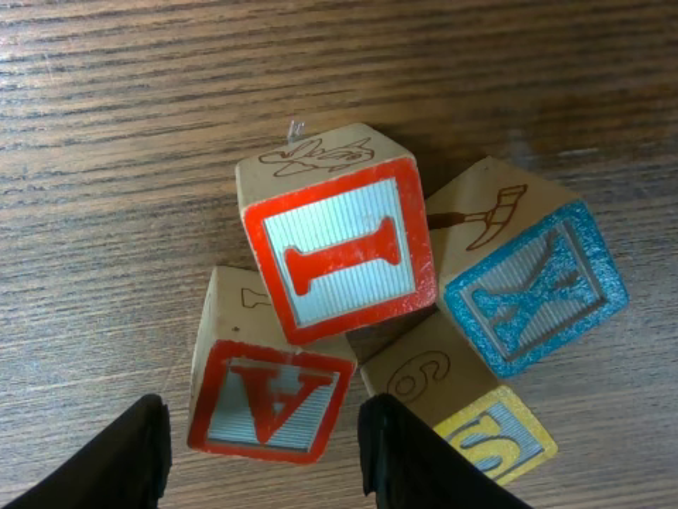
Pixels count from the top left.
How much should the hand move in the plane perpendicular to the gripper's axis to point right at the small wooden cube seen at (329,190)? It needs 1.0 cm to the right and 4.9 cm up.
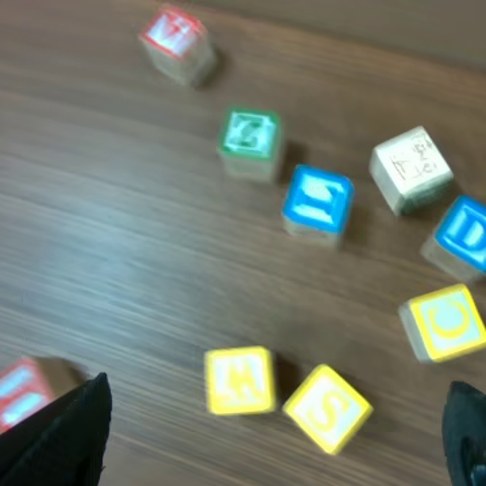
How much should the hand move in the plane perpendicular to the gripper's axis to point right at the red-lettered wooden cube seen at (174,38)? It needs 6.5 cm to the left and 7.4 cm up.
